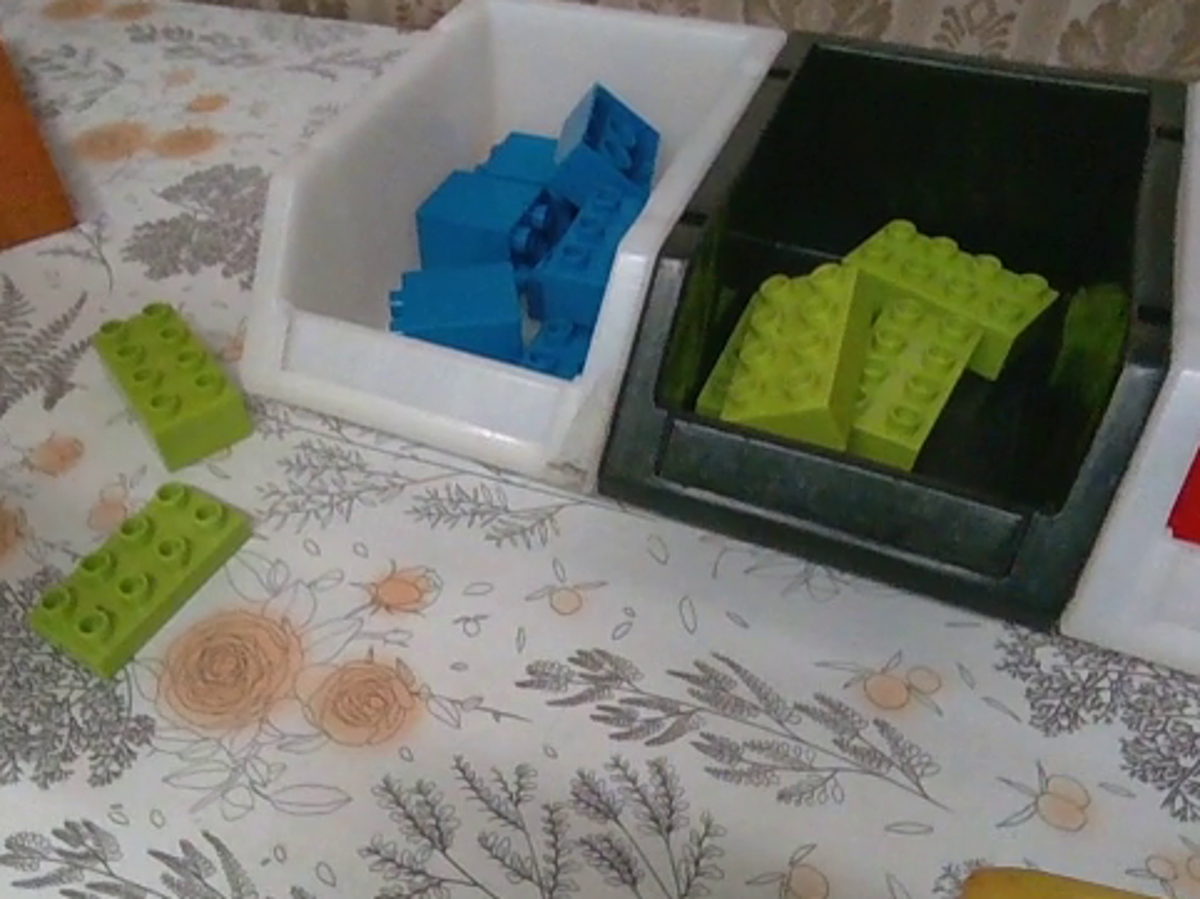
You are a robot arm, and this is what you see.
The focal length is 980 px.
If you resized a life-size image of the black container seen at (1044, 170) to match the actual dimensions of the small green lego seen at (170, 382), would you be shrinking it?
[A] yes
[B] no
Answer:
A
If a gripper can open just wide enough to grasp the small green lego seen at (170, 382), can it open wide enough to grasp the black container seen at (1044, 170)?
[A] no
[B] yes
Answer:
A
